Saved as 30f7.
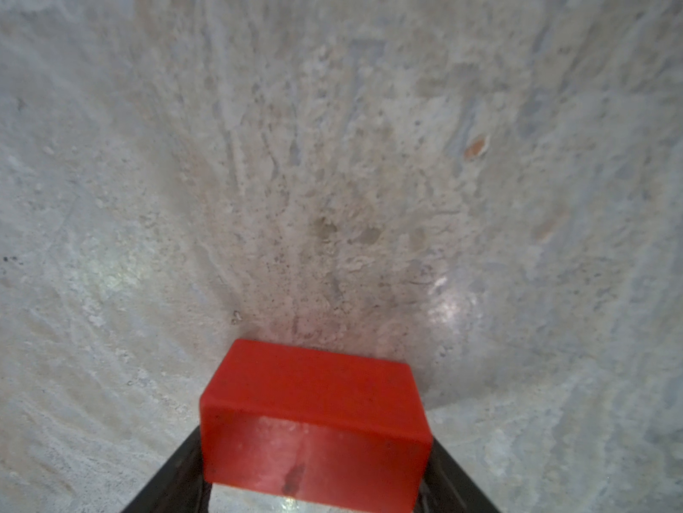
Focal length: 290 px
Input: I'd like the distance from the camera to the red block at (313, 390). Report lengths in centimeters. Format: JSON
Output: {"estimate_cm": 7.9}
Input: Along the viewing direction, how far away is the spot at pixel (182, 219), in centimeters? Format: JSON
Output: {"estimate_cm": 8.6}
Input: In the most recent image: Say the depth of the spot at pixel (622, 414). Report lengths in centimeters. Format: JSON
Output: {"estimate_cm": 10.2}
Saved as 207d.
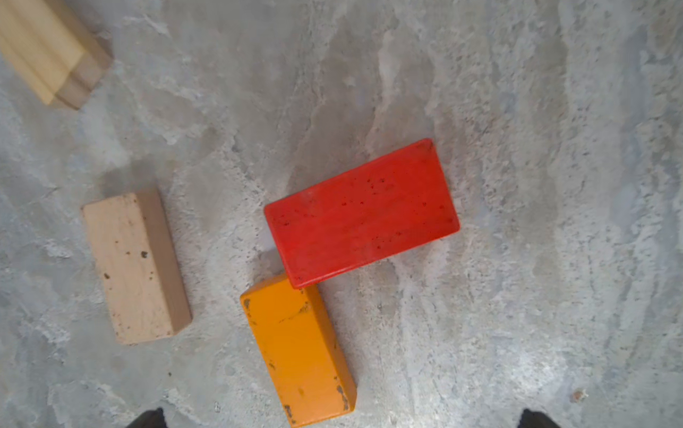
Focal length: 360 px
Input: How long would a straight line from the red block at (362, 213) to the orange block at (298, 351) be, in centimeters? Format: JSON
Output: {"estimate_cm": 6.2}
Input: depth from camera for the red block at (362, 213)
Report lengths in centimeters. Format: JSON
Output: {"estimate_cm": 11.8}
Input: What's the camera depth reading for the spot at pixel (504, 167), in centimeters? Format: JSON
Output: {"estimate_cm": 13.7}
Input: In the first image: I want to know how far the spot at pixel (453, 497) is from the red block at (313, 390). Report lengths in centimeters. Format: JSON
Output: {"estimate_cm": 3.9}
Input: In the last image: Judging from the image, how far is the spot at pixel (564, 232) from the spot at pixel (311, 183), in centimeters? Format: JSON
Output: {"estimate_cm": 10.0}
